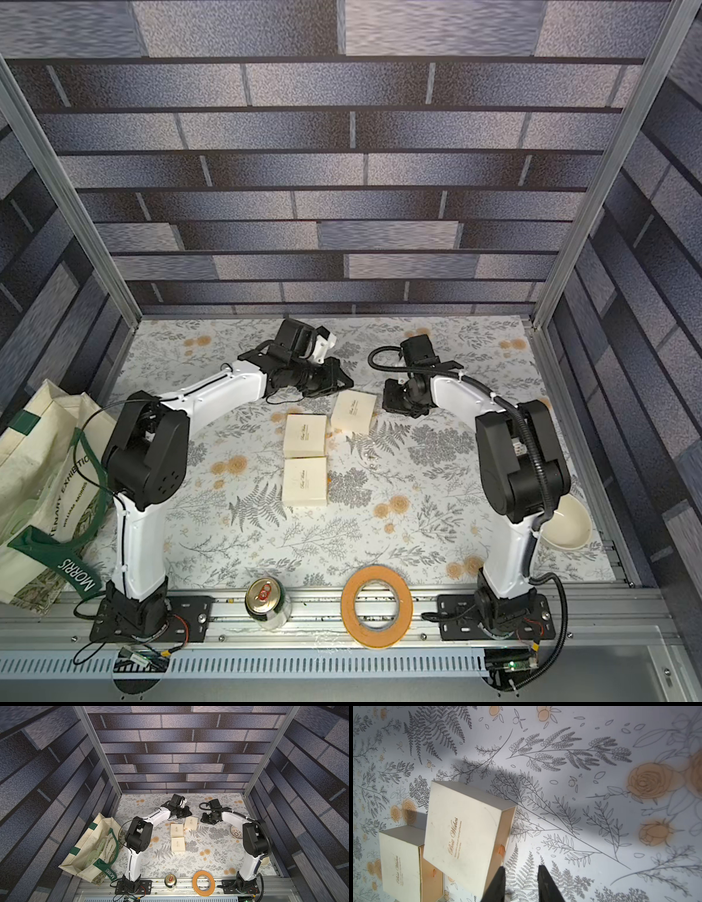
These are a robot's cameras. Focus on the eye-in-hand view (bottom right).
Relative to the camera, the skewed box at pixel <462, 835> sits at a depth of 0.132 m.
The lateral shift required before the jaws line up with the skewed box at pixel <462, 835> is 0.060 m to the left.
